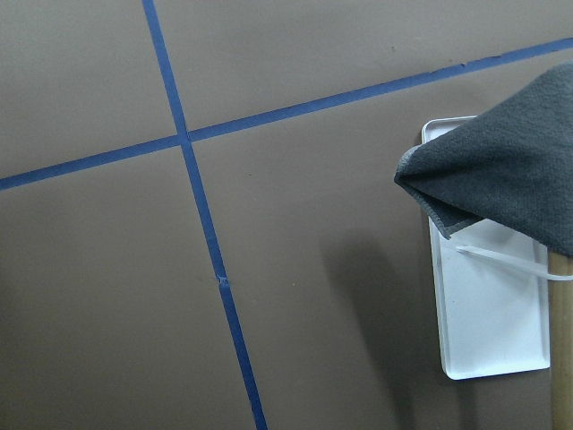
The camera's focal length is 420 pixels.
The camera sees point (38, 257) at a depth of 0.375 meters.
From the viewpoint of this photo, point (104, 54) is 0.371 meters away.
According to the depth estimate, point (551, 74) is 0.237 meters from the camera.
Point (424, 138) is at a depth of 0.385 meters.
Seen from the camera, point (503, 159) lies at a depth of 0.253 meters.
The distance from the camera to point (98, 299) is 0.379 meters.
